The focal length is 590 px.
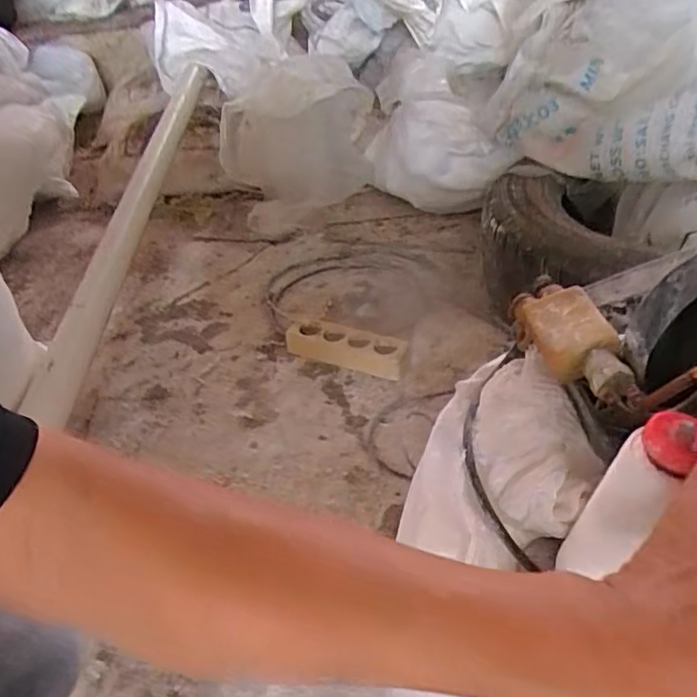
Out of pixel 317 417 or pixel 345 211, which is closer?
pixel 317 417

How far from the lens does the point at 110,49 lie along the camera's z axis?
2237mm

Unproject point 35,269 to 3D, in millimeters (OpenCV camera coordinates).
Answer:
(-664, -168, 1255)

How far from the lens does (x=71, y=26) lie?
234.1cm

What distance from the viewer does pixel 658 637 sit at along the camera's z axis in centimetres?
17.5

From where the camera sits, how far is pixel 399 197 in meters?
1.403

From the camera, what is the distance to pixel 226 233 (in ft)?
4.585

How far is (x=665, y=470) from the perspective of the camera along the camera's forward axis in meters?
0.257

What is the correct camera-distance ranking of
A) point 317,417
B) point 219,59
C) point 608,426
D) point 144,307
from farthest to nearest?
point 219,59 > point 144,307 > point 317,417 > point 608,426

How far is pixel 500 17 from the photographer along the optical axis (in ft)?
4.472

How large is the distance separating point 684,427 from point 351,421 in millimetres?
633

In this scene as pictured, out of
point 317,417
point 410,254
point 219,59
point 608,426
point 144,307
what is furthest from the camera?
point 219,59

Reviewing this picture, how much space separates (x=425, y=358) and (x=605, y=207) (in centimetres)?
40.6

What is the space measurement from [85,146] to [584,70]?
150.0 centimetres

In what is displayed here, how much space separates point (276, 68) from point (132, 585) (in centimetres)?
162.1

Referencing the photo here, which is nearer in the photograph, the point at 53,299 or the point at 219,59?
the point at 53,299

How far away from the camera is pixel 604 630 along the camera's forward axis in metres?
0.183

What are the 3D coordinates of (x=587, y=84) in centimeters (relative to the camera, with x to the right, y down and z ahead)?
(42.4, -46.8, 105.1)

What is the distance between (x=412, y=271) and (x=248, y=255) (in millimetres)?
364

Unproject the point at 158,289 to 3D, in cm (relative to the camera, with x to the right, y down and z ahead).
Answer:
(-39.0, -12.2, 121.7)

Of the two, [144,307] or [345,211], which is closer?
[144,307]

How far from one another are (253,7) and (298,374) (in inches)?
50.16

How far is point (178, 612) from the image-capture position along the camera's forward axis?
0.228 m
